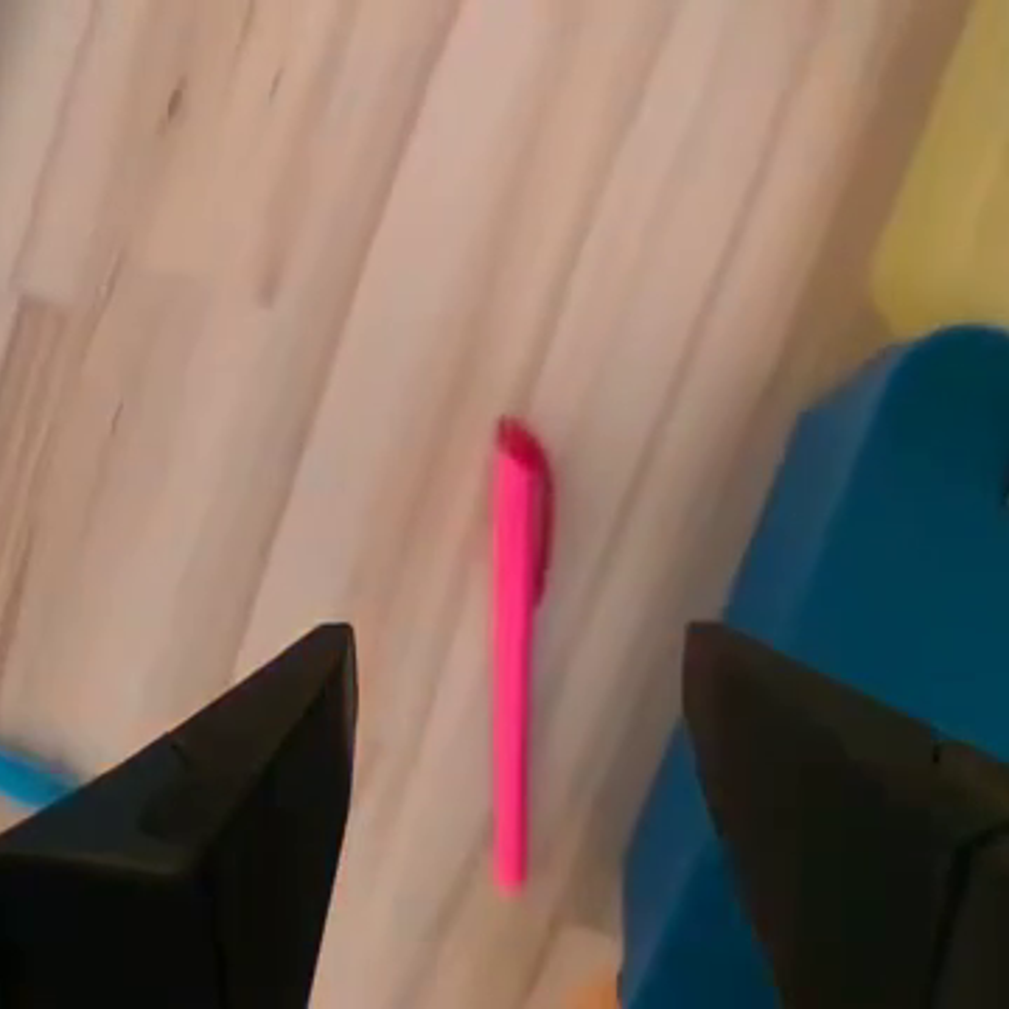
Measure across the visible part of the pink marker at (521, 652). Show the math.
Actual size ≈ 13.8 cm
Opposite edges: (521, 421), (521, 889)
Apparent size = 889 - 421 = 468 px
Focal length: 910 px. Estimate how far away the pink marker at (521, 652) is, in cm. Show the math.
Depth = focal length · actual size / apparent size = 910 · 13.8 / 468 = 26.8 cm
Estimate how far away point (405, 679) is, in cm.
26.7
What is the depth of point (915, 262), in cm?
24.6
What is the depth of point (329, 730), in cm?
8.7
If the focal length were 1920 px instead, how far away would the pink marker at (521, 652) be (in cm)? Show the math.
Depth = focal length · actual size / apparent size = 1920 · 13.8 / 468 = 56.6 cm
